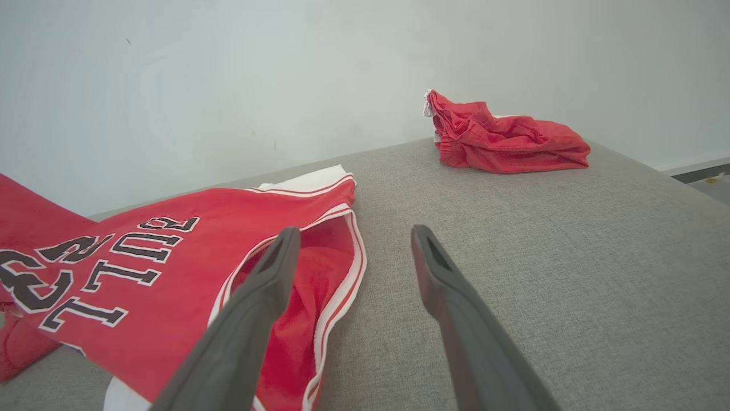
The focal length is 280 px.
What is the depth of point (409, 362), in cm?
15.9
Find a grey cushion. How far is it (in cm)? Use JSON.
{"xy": [589, 249], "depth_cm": 20.1}
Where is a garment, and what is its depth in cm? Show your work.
Location: (513, 143)
Endpoints: (497, 172), (510, 116)
Span in the image = sqrt((510 - 497)^2 + (172 - 116)^2) = 57 px
True span ≈ 6.0 cm
Depth = focal length * true span / span in the image = 280 * 6.0 / 57 = 29.5 cm
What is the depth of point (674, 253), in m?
0.185
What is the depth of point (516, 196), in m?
0.263
